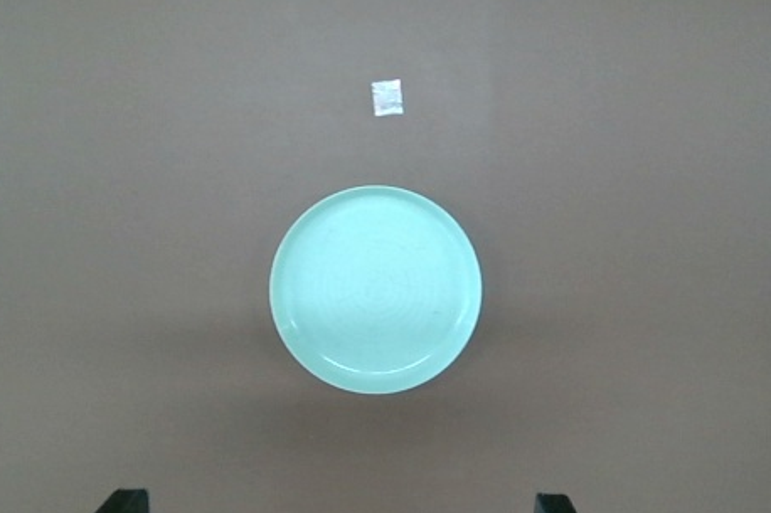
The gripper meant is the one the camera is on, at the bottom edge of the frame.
(1) How far is the fingertip position from the pale green plate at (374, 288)? Use millimeters. Roughly is fine. Return JSON.
Solution: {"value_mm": 425}
